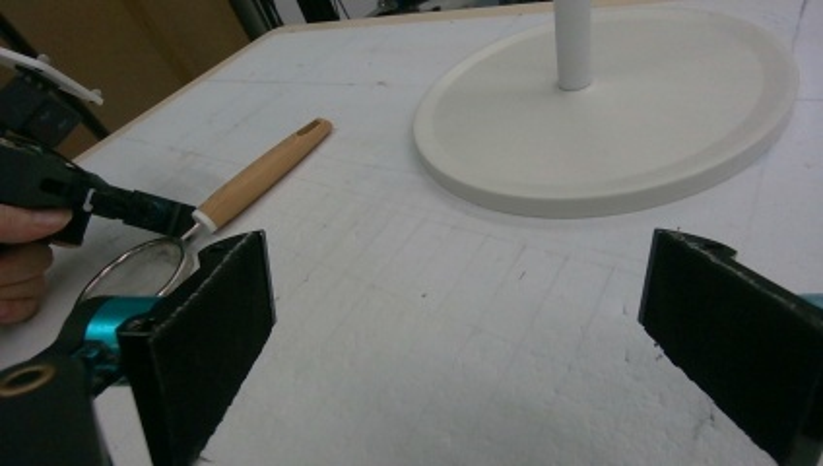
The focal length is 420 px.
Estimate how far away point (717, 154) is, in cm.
18.2
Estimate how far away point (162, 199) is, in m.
0.269
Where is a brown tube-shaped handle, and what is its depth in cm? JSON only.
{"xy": [237, 193], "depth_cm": 28.1}
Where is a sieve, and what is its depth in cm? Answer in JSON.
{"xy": [150, 268], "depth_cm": 26.5}
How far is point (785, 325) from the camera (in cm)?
6.3
